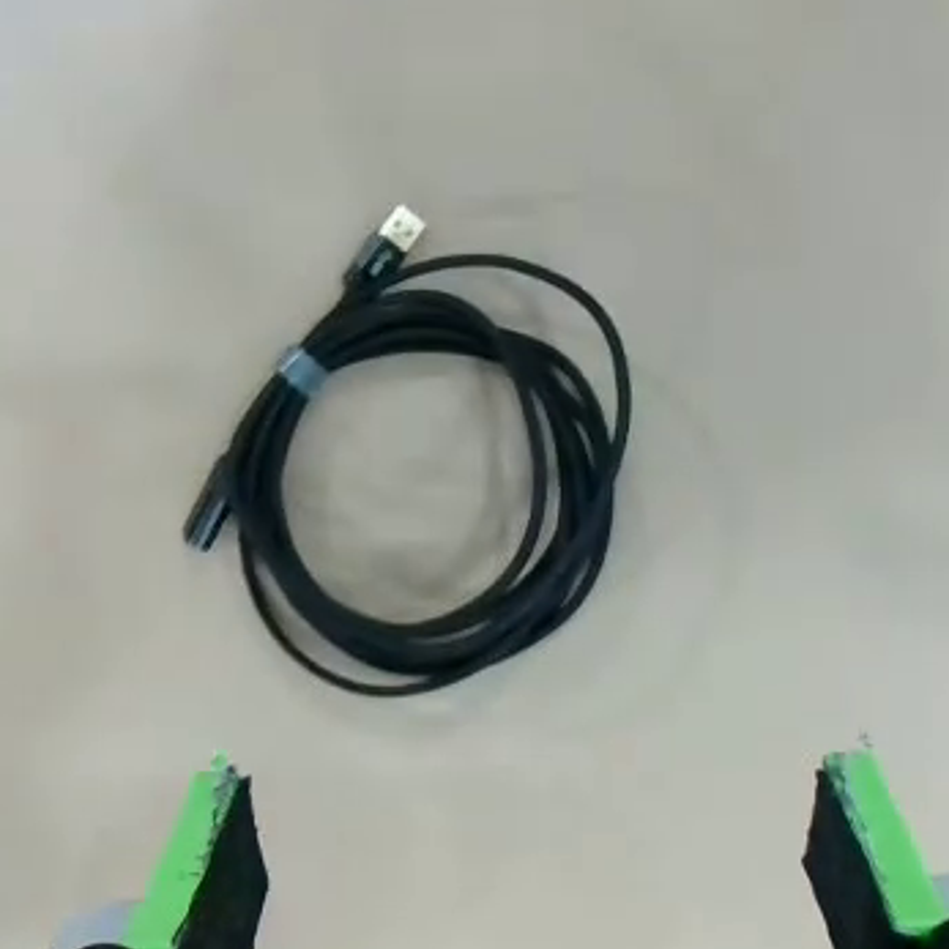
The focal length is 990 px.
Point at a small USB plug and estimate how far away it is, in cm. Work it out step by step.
Position in the image: (384, 250)
Edge pixels: (354, 294), (412, 211)
Apparent size = √((412 − 354)² + (294 − 211)²) = 101 px
True size ≈ 3.6 cm
Depth = focal length × true size / apparent size = 990 × 3.6 / 101 = 35.3 cm
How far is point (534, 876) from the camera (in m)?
0.34
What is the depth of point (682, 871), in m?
0.34
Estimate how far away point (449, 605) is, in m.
0.34
